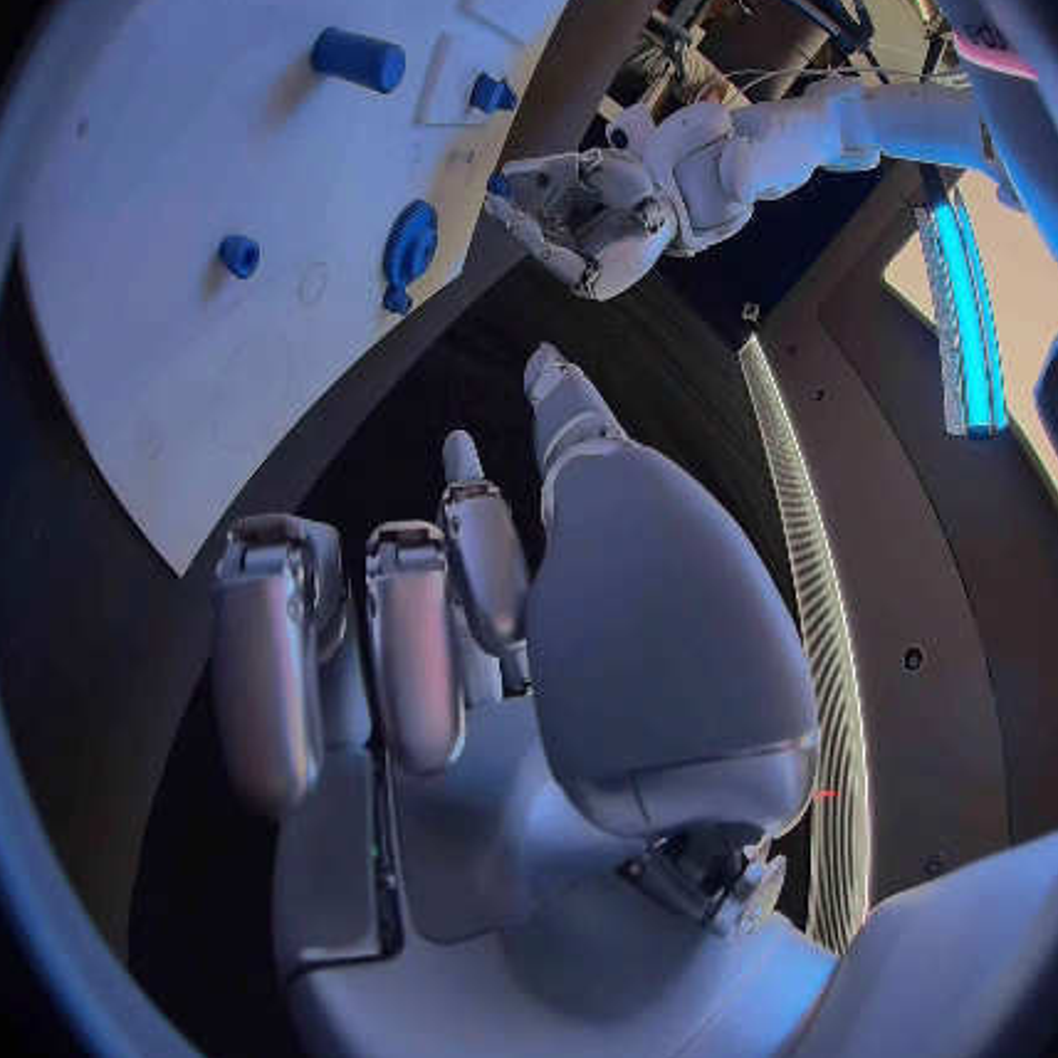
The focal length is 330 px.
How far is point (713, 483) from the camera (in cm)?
139.6
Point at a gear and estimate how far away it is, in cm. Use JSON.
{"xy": [411, 243], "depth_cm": 21.8}
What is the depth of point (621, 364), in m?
1.312
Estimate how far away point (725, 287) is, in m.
2.485
